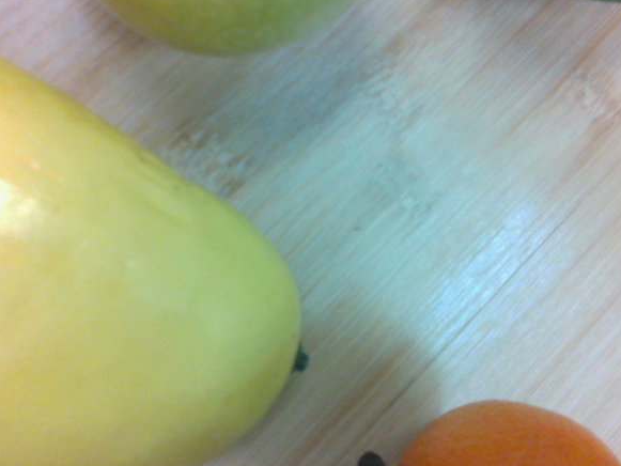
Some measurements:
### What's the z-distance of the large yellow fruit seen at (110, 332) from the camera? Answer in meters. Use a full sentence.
Looking through the camera, the large yellow fruit seen at (110, 332) is about 0.097 m away.

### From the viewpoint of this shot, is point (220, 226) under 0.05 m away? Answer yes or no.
no

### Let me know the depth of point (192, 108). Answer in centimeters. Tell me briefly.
Looking through the camera, point (192, 108) is about 14.9 cm away.

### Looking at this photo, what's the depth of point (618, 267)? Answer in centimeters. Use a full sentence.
The estimated depth of point (618, 267) from the camera is 18.8 cm.

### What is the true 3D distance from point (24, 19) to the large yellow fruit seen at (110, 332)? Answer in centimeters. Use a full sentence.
The real-world distance between point (24, 19) and the large yellow fruit seen at (110, 332) is approximately 7.7 cm.

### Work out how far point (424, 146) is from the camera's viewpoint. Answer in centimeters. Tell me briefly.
From the lens, point (424, 146) is about 16.7 cm away.

